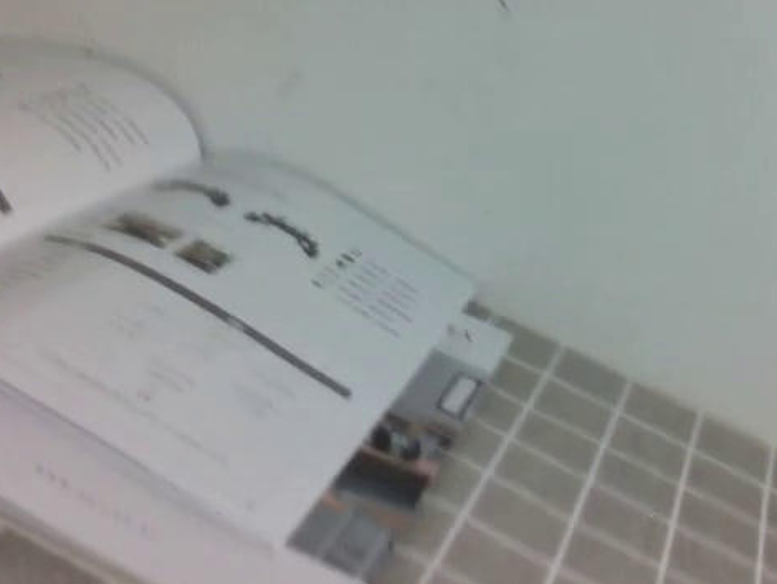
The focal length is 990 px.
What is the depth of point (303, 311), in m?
0.532
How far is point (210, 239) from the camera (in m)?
0.553
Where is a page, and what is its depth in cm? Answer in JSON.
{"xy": [224, 321], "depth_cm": 49.2}
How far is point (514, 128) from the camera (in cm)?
62.0
